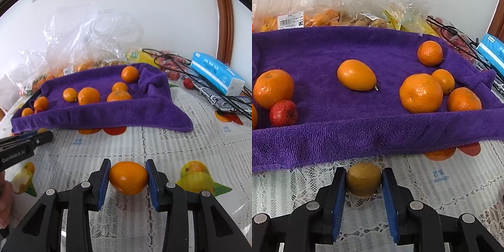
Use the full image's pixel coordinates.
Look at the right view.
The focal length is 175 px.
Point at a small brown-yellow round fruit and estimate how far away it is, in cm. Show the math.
Pixel: (364, 179)
Edge pixels: (363, 198), (364, 161)
Size in pixels = sqrt((364 - 363)^2 + (198 - 161)^2) = 37 px
True size ≈ 2.5 cm
Distance = focal length * true size / size in pixels = 175 * 2.5 / 37 = 11.8 cm
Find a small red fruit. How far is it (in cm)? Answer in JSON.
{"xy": [283, 113], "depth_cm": 12.8}
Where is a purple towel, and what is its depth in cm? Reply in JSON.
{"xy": [338, 136], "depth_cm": 11.3}
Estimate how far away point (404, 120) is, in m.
0.122
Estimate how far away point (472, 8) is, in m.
0.389
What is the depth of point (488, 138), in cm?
17.5
